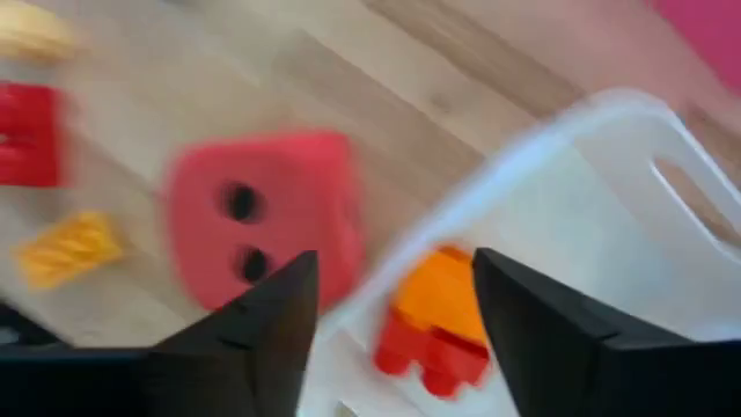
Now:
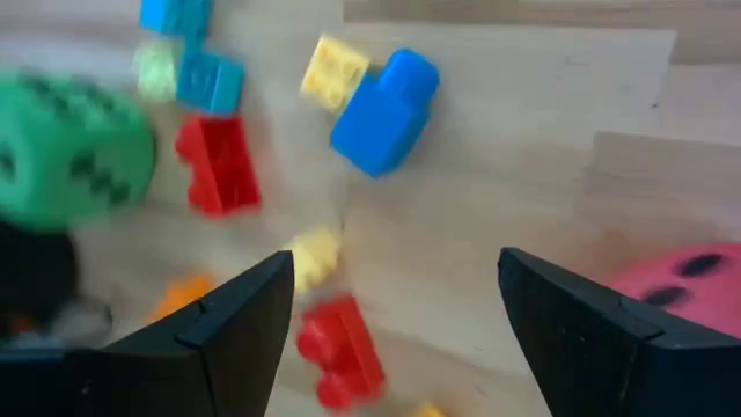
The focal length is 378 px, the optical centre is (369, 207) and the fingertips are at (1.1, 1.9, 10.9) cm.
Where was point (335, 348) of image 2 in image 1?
[17, 116]
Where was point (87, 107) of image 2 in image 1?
out of view
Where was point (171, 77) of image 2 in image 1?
out of view
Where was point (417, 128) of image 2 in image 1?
out of view
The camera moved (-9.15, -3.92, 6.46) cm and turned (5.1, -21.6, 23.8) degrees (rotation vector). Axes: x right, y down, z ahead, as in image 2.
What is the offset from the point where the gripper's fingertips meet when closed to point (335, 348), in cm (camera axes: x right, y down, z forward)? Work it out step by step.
Match in image 1: (17, 116)
Lens distortion: small
Corrected for the turn = (17, 116) rotated by (-5.1, 21.6, -23.8) degrees = (220, 257)
Parallax in x = 220 - 335 = -115 px
Pixels from centre = 220 - 369 = -149 px
Depth = (focal length * move right - pixels from centre * move ahead) / parallax = (378 * (-9.15) - (-149) * 6.46) / (-115) = (-3458.7 - (-962.54)) / (-115) = -2496.16 / (-115) = 21.7 cm
Right of the camera = (x - centre x) * depth / focal length = (335 - 369) * 21.7 / 378 = -2.0 cm
Down from the camera = (y - centre y) * depth / focal length = (348 - 207) * 21.7 / 378 = 8.1 cm
From the fingertips = (right, down, depth) - fingertips = (-2.0, 8.1, 21.7) - (1.1, 1.9, 10.9) = (-3.1, 6.2, 10.8) cm
Is that point where the fingertips would close? no
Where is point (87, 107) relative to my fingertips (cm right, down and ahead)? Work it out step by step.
Match in image 1: out of view, so can't triangulate
Depth by eye ≈ 24.6 cm
Right of the camera ≈ -18.7 cm
Down from the camera ≈ -6.6 cm
From the fingertips = (right, down, depth) - fingertips = (-18.7, -6.6, 24.6) - (1.1, 1.9, 10.9) = (-19.8, -8.5, 13.7) cm
Is that point where the fingertips would close? no
